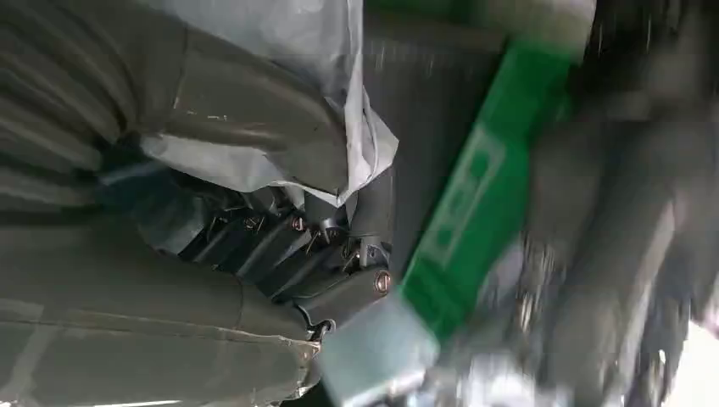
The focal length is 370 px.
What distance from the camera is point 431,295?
480 millimetres

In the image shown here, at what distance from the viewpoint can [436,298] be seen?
1.560ft
